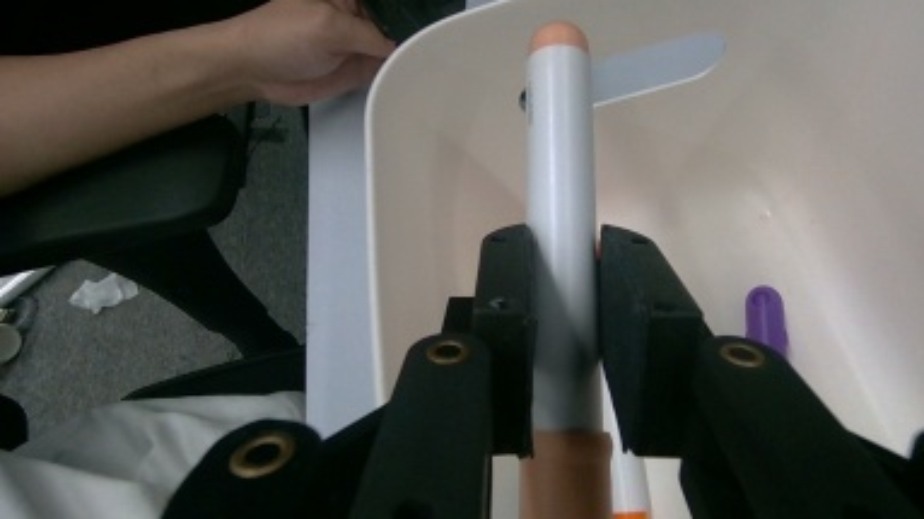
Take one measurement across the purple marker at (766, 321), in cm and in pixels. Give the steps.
Real size ≈ 1.6 cm
Endpoints: (746, 321), (785, 321)
Size in the image = 785 − 746 = 39 px
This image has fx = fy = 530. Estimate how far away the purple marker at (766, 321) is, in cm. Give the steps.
Depth = focal length × real size ÷ size in the image = 530 × 1.6 ÷ 39 = 21.7 cm
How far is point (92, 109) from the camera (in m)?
0.297
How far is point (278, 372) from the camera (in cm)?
47.5
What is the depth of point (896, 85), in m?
0.180
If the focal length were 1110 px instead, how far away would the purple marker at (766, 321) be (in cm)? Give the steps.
Depth = focal length × real size ÷ size in the image = 1110 × 1.6 ÷ 39 = 45.5 cm
